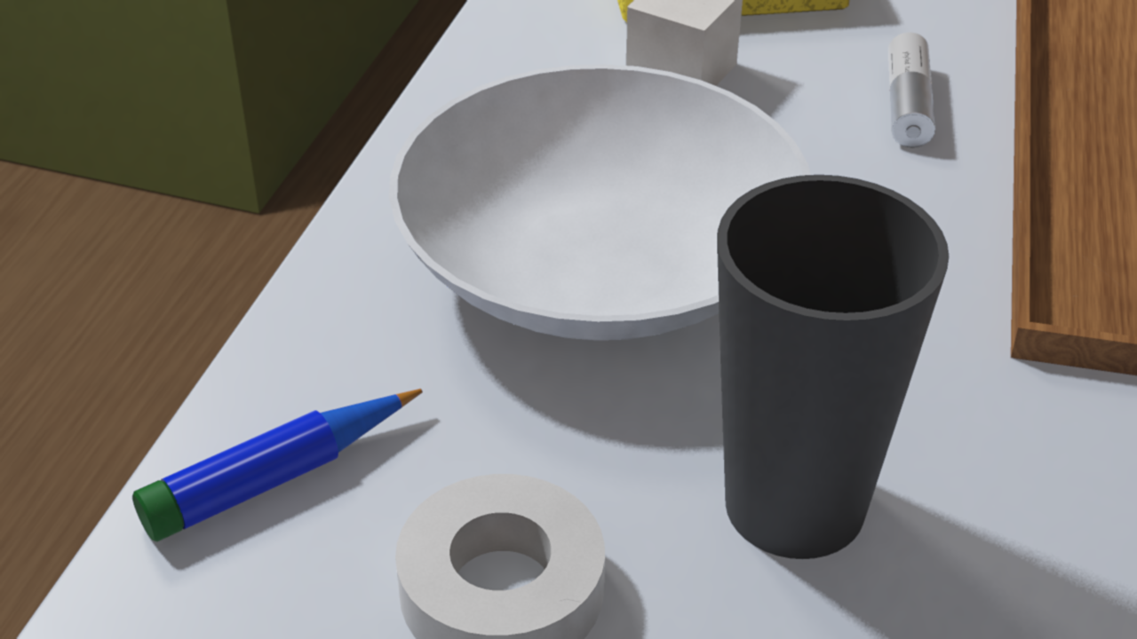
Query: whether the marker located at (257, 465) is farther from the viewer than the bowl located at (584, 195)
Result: no
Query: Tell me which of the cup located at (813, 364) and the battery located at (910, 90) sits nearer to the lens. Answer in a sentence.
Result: Depth-wise, of the cup located at (813, 364) and the battery located at (910, 90), the nearer is the cup.
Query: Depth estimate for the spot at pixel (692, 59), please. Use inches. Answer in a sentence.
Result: From the look of it, the spot at pixel (692, 59) is 28.3 in from the camera.
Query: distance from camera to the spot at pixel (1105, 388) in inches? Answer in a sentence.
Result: The spot at pixel (1105, 388) lies at roughly 23.5 in from the camera.
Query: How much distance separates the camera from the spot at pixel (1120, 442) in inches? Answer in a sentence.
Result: From the lens, the spot at pixel (1120, 442) is about 22.7 in away.
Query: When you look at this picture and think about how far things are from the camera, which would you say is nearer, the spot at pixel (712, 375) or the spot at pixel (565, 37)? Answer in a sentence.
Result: Between the spot at pixel (712, 375) and the spot at pixel (565, 37), the one more in the foreground is the spot at pixel (712, 375).
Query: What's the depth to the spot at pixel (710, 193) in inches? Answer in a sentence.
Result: The spot at pixel (710, 193) has a depth from the camera of 26.2 in.
